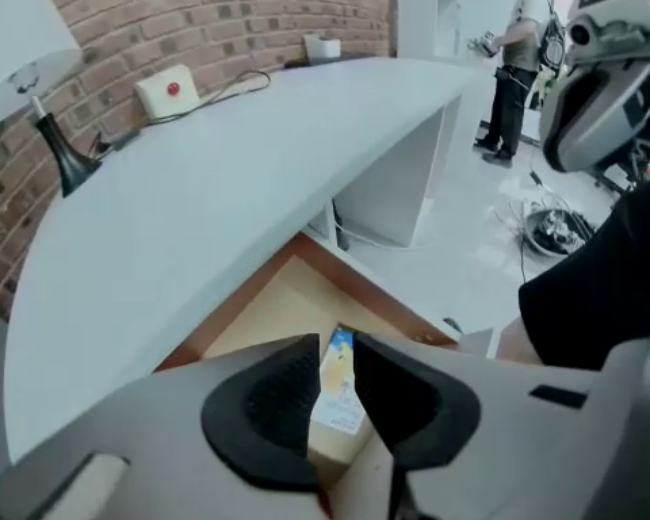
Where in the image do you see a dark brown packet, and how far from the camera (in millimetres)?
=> I don't see the dark brown packet anywhere in the frame.
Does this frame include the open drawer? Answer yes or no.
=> Yes.
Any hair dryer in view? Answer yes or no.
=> No.
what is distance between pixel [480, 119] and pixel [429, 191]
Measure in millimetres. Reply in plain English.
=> It's about 702 millimeters.
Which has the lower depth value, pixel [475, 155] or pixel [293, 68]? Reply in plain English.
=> pixel [293, 68]
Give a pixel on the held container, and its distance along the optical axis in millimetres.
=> No held container in view, so I can't say.
